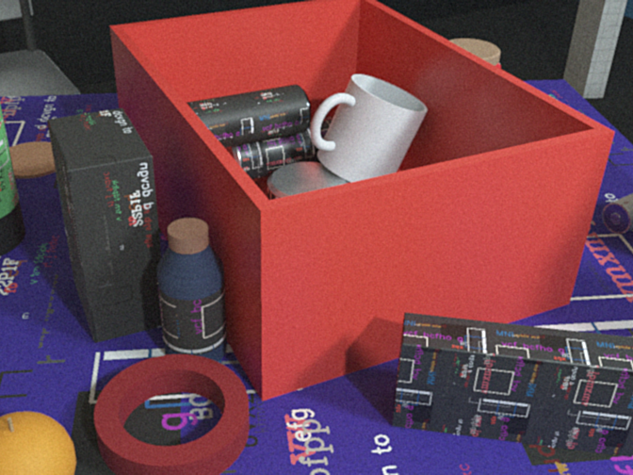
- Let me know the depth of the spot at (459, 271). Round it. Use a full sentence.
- The estimated depth of the spot at (459, 271) from the camera is 0.63 m.
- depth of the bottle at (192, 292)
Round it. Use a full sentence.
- The camera's distance to the bottle at (192, 292) comes out to 0.59 m.
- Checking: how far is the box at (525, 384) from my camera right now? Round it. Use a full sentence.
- The picture puts the box at (525, 384) at a depth of 0.55 m.
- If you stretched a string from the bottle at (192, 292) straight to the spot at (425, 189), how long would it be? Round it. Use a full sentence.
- The estimated distance from the spot at (425, 189) to the bottle at (192, 292) is 0.19 m.
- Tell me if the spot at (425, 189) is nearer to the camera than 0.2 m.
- No.
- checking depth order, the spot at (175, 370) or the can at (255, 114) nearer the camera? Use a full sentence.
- Weighing the spot at (175, 370) against the can at (255, 114) for camera distance, the nearer is the spot at (175, 370).
